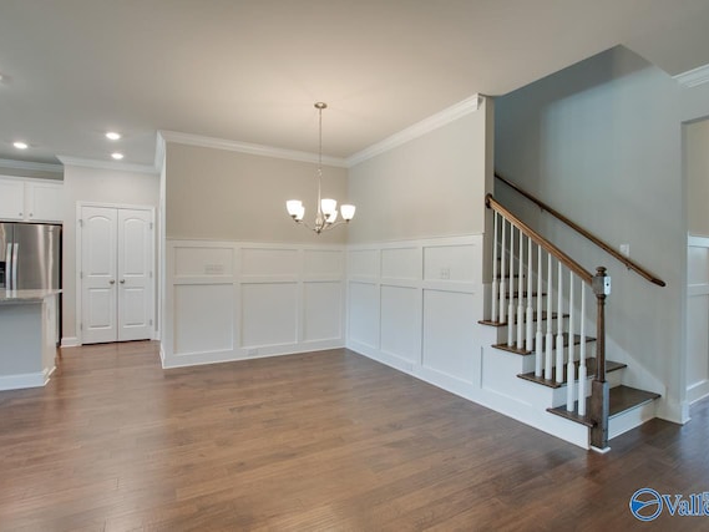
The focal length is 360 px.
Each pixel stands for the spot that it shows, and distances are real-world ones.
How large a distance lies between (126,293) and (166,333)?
198 cm

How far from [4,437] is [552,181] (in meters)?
5.28

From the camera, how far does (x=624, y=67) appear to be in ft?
10.9

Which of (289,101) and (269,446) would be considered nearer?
(269,446)

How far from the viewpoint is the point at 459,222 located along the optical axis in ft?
12.0

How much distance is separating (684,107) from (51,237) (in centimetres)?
755

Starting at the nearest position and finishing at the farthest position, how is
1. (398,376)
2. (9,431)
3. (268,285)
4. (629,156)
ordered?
(9,431) < (629,156) < (398,376) < (268,285)

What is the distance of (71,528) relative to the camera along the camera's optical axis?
5.72 ft

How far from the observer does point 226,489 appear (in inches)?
82.1

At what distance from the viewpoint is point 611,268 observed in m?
3.41

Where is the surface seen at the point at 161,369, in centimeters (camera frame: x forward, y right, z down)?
(433, -230, 123)

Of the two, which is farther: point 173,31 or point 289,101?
point 289,101

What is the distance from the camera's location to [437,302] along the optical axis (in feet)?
12.8

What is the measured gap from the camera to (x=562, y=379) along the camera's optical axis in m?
2.84

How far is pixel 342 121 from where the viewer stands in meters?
4.01

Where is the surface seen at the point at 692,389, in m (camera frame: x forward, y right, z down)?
(3.38, 3.12, 1.14)

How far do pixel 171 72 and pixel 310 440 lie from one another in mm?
3109

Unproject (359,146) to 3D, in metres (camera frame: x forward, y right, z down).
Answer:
(4.89, 0.07, -1.60)

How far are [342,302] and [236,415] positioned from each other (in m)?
2.66

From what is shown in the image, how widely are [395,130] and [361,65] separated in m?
1.51

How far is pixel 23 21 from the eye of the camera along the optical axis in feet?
7.63

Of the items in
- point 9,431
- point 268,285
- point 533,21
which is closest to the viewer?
point 533,21

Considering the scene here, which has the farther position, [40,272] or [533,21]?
[40,272]
